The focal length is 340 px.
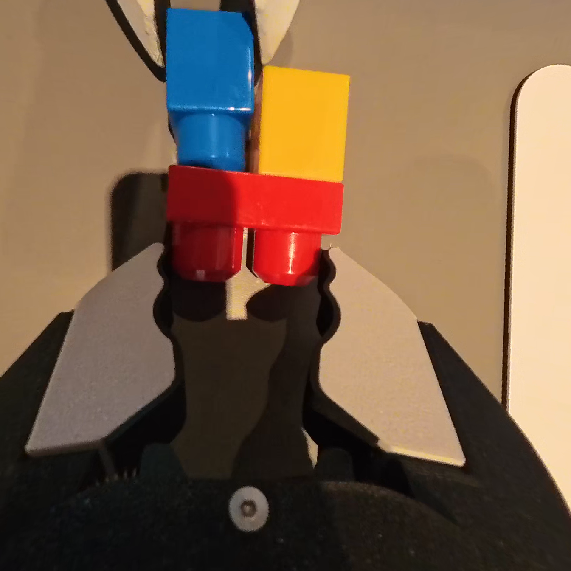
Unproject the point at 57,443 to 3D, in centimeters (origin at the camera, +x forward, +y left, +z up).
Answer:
(5.8, 4.1, -2.8)

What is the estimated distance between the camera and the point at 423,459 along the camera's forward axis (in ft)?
0.218

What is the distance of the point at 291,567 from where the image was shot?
47mm

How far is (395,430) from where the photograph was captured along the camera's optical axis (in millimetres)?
70

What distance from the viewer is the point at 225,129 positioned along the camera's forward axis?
0.119 meters

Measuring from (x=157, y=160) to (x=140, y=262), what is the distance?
0.059m

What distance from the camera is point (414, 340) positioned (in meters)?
0.092

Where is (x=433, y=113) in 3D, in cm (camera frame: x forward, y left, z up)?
(17.8, -7.2, 8.8)

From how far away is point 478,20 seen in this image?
0.188 m

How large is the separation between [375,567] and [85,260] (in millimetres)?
134

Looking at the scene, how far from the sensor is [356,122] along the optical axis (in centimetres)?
16.7

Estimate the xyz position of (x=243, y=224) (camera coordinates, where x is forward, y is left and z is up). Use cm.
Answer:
(11.9, 1.6, 2.2)

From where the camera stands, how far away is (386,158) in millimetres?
170

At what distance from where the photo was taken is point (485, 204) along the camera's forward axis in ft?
0.605
